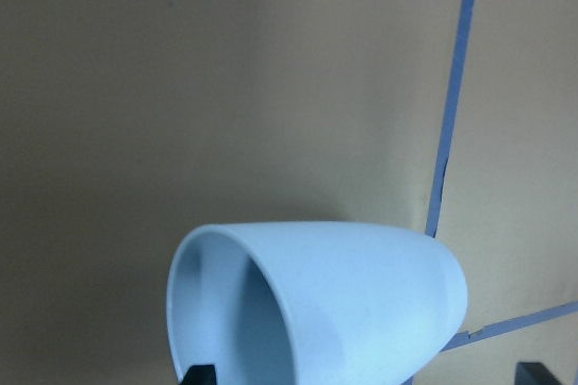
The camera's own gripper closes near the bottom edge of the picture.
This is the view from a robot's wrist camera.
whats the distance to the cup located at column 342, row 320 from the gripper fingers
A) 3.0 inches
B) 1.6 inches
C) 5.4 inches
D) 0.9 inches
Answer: D) 0.9 inches
